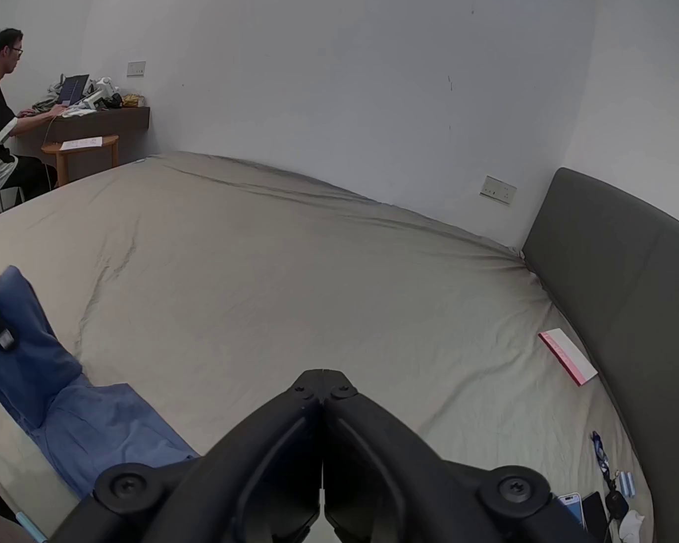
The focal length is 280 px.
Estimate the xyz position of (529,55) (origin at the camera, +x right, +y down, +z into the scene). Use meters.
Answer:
(0.901, -0.974, 0.840)

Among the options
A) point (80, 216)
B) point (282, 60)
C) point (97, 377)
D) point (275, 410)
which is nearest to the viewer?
point (275, 410)

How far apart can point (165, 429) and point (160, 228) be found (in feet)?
1.87

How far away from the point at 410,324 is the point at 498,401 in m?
0.26

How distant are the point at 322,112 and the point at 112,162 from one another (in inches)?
45.48

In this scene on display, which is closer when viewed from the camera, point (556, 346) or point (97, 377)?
point (97, 377)

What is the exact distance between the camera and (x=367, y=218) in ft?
3.63

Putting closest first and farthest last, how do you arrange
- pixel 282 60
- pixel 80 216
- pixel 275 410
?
pixel 275 410
pixel 80 216
pixel 282 60

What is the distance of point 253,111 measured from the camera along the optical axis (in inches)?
47.55

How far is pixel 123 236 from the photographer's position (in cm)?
59.3

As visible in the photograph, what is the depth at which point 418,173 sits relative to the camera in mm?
1240

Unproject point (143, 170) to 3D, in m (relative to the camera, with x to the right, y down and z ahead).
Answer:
(-0.878, -0.446, 0.999)

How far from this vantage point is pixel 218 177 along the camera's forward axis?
1087 mm

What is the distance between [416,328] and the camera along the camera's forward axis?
0.61 m

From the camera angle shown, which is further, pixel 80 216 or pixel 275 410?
pixel 80 216

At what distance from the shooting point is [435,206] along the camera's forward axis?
130.4 centimetres

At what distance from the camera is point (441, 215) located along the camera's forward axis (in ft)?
4.33

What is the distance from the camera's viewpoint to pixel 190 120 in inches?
50.03

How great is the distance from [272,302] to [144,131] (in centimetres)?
162.0

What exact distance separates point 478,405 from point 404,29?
54.87 inches

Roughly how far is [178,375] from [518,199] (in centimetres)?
150.3

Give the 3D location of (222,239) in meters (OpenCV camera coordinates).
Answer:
(-0.316, -0.084, 0.713)

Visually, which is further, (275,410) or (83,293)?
(83,293)
